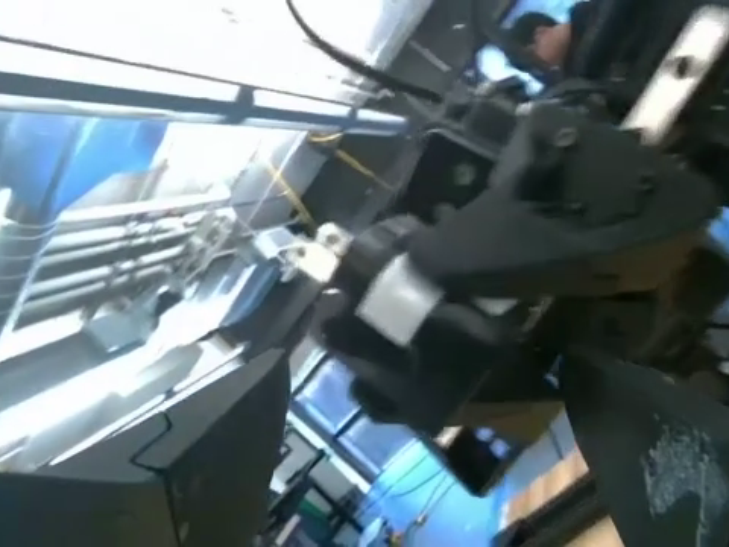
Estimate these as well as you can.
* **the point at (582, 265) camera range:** 0.105 m
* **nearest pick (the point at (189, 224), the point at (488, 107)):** The point at (488, 107)
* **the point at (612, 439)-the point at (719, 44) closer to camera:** The point at (612, 439)
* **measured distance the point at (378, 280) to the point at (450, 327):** 0.018 m
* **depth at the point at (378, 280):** 0.104 m
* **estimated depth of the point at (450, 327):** 0.104 m
